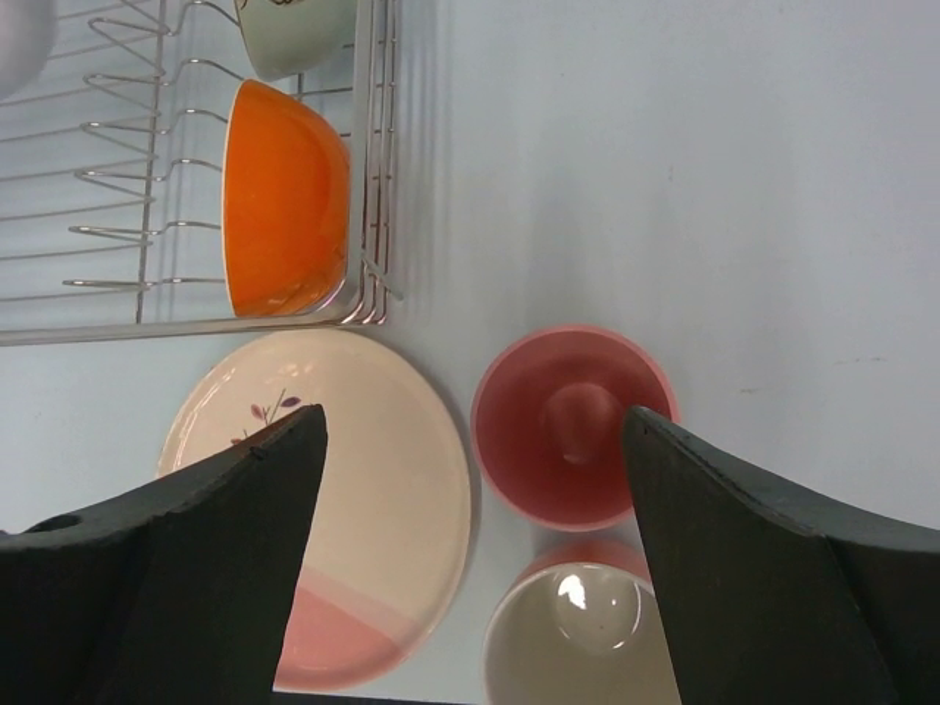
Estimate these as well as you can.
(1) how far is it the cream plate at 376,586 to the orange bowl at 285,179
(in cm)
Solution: 22.6cm.
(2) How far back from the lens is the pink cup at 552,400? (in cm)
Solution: 31.7cm.
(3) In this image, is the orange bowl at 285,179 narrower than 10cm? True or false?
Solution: True.
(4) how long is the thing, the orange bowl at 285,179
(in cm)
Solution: 9.4cm.
